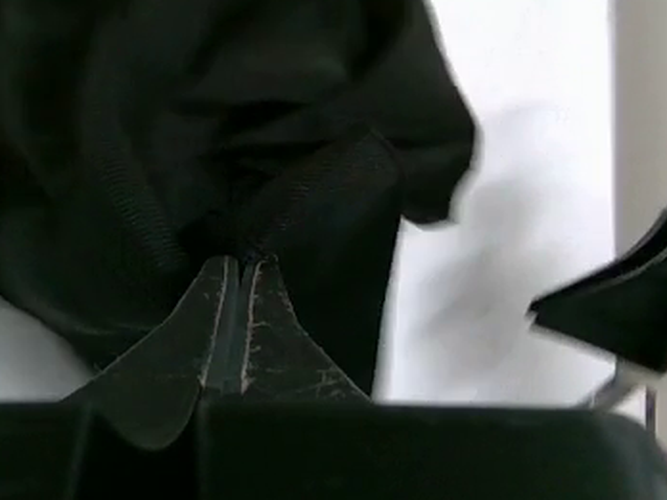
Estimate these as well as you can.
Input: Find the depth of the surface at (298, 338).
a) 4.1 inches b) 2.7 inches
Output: a)
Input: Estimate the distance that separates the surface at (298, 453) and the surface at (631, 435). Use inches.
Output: 0.6 inches
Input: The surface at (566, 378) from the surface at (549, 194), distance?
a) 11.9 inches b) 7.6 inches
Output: b)
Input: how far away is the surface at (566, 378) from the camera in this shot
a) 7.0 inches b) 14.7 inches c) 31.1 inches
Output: c)
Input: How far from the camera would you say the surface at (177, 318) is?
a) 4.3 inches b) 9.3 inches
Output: a)
